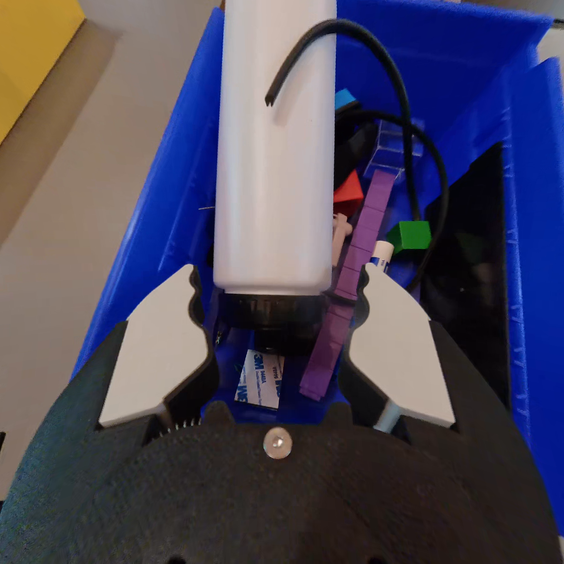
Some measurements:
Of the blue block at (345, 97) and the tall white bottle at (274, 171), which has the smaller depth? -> tall white bottle
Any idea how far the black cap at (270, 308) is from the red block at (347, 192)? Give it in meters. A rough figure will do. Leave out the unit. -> 0.13
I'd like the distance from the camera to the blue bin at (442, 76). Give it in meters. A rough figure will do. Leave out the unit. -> 0.18
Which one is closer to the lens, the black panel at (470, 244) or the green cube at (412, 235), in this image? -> black panel
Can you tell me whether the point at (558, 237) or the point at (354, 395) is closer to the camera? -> point at (354, 395)
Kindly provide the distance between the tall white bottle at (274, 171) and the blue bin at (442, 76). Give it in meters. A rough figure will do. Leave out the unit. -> 0.18
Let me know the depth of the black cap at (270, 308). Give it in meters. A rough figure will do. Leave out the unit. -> 0.12
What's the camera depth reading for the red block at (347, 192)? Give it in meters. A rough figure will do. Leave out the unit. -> 0.20
